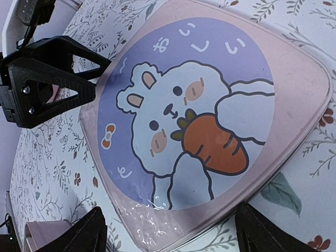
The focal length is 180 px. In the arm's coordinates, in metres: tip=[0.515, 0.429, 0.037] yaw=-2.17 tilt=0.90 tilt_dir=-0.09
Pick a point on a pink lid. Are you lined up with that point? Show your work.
Pink lid: pixel (294, 79)
Spot straight below the gripper: (185, 212)
Offset right in the picture ~ 0.081 m
Offset up in the picture ~ 0.073 m
Picture right, in the arm's axes = (cos(yaw), sin(yaw)) = (cos(-2.17), sin(-2.17)) = (-0.564, -0.826)
Picture up, in the arm's axes = (-sin(yaw), cos(yaw)) = (0.826, -0.564)
Move = offset right * picture right + offset up * picture up = 0.081 * (-0.564, -0.826) + 0.073 * (0.826, -0.564) = (0.015, -0.108) m
Target = tip + move = (0.515, 0.429) + (0.015, -0.108) = (0.530, 0.321) m
Distance to move = sqrt(0.015**2 + (-0.108)**2) = 0.109 m
Lined up (within 0.02 m)? 0.109 >= 0.02, so no
